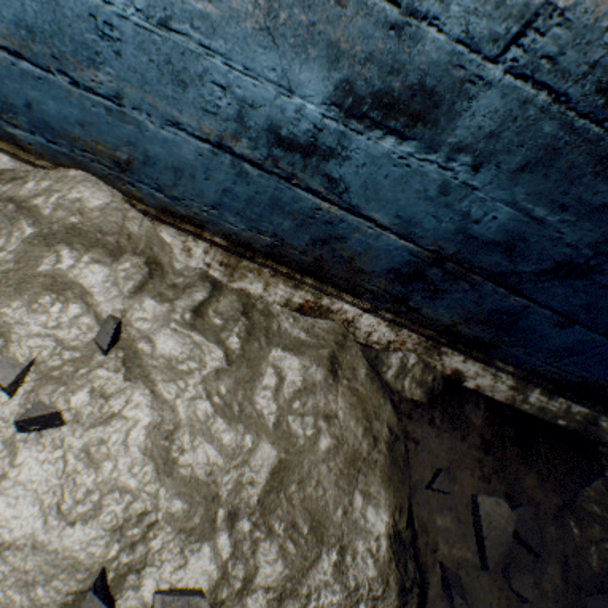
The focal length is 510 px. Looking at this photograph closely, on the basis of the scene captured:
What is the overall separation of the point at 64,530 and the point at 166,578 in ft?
0.98

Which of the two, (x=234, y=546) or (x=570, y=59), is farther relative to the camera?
(x=234, y=546)

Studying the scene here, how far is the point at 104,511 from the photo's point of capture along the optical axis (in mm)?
1484

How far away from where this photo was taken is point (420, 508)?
1.92 m

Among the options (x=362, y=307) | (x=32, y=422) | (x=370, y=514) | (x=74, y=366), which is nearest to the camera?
(x=32, y=422)

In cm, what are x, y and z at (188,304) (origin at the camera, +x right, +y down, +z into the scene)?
(-39, -1, 182)

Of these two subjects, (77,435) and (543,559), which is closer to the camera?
(77,435)

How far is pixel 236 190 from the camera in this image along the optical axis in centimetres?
155

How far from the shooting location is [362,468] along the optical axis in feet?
5.83

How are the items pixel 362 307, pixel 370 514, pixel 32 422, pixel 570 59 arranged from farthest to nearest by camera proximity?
pixel 362 307
pixel 370 514
pixel 32 422
pixel 570 59

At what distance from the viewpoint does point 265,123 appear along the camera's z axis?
1.27m

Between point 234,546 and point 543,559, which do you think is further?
point 543,559

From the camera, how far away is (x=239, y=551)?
5.39ft

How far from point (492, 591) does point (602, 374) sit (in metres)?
0.88

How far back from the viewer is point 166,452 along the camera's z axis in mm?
1581

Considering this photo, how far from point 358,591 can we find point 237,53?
1.56 metres

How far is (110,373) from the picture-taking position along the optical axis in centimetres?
159

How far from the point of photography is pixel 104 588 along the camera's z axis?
56.8 inches

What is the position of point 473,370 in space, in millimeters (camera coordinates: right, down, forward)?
(701, 259, 2084)

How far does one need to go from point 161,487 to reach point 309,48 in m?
1.24

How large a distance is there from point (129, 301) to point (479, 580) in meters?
1.56

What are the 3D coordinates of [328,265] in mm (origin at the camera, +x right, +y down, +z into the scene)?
(92, -146, 1780)

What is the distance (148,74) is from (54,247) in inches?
27.0
